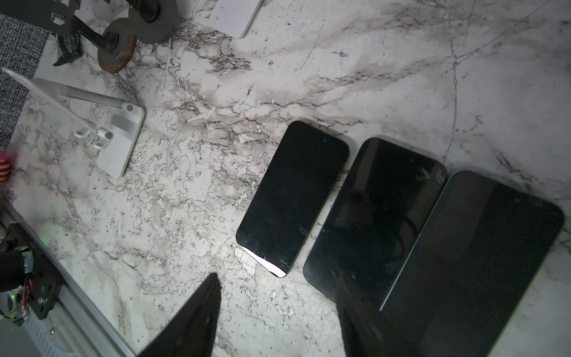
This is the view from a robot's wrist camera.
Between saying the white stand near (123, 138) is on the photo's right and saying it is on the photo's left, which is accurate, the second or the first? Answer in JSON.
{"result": "the second"}
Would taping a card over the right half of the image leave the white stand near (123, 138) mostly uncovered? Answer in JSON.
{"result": "yes"}
